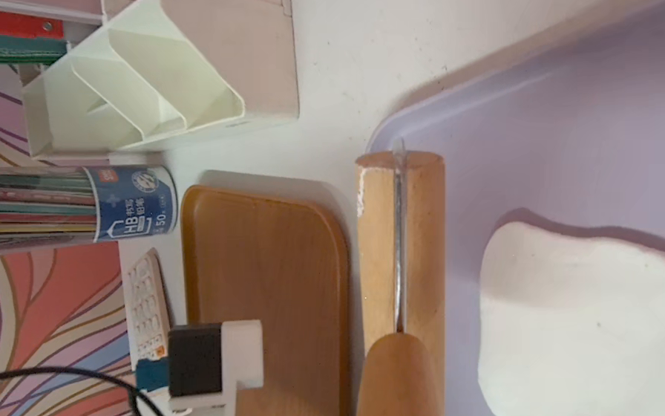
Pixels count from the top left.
* **point (189, 314) depth (from camera):** 50.0 centimeters
* **the roller at (401, 239) depth (from camera):** 15.3 centimeters
* **the dough at (618, 332) depth (from camera):** 19.6 centimeters
* **point (375, 125) depth (from camera):** 30.7 centimeters
* **point (629, 131) depth (from camera):** 19.1 centimeters
* **point (456, 73) depth (from camera):** 25.8 centimeters
* **point (496, 123) camera depth:** 24.0 centimeters
